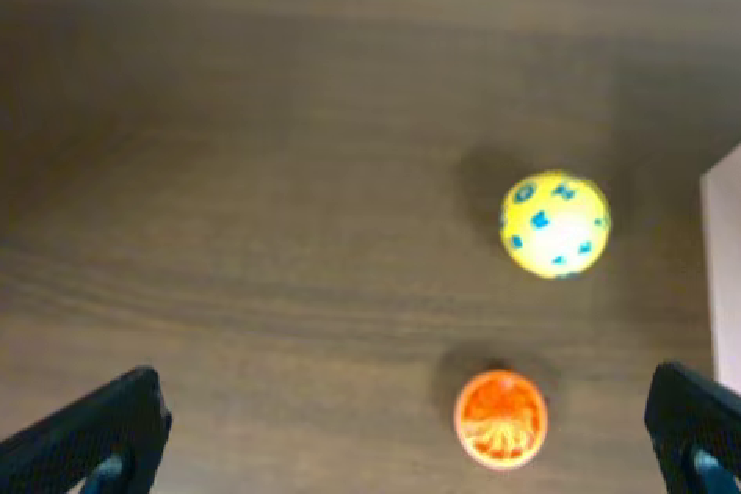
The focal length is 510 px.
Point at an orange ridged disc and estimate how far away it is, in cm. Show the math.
Pixel: (502, 417)
Opposite edges: (455, 420), (547, 420)
Size in the image = 547 - 455 = 92 px
Real size ≈ 5.3 cm
Distance = focal length · real size / size in the image = 510 · 5.3 / 92 = 29.4 cm
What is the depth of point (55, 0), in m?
0.459
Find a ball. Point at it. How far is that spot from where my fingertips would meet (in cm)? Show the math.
Where the fingertips would meet: pixel (406, 392), depth ≈ 9.5 cm
Ball: pixel (555, 209), depth ≈ 29.7 cm
Ahead = object depth - fingertip depth = 29.7 - 9.5 = 20.2 cm
Right of the fingertips ≈ 8.5 cm
Down from the fingertips ≈ -3.6 cm
Total distance = √(ahead² + right² + down²) = √(20.2² + 8.5² + (-3.6)²) = 22.2 cm
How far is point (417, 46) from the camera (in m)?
0.425
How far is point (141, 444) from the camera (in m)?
0.087
